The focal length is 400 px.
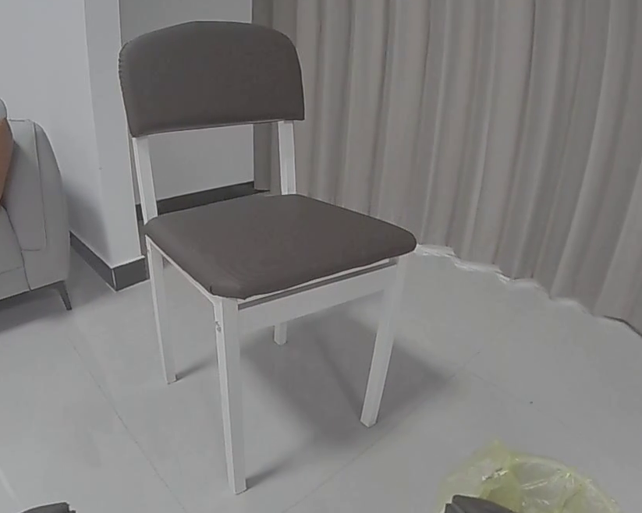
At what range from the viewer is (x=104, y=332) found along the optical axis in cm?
108.4

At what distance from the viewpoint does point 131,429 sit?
76.1 cm

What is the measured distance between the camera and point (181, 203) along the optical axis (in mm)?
2257

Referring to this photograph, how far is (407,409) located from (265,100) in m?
0.76

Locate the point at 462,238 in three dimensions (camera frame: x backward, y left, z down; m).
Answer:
(-1.718, -0.606, -0.082)

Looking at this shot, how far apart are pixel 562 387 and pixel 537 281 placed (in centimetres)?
65.3

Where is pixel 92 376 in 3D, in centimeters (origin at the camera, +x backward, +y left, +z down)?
(-89.9, 58.6, 30.5)

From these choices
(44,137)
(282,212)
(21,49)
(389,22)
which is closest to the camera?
(282,212)

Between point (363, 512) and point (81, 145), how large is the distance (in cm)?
138.5

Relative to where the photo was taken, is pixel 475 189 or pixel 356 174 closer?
pixel 475 189

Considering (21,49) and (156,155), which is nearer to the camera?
(21,49)

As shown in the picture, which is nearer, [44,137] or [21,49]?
[44,137]

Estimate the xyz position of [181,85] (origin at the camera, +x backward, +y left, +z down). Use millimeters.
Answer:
(-708, 252, -330)

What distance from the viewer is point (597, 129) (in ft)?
4.10

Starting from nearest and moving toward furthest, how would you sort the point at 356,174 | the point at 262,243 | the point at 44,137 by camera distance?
the point at 262,243 → the point at 44,137 → the point at 356,174

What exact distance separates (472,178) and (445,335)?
0.73m

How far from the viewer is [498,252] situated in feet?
5.51

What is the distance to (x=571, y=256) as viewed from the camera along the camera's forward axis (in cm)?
141.5

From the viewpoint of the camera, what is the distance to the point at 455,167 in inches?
67.52

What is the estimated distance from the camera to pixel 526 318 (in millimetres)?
1356

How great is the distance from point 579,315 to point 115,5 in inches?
75.16

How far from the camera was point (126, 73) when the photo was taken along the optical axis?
64.8cm

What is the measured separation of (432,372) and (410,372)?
6.1cm
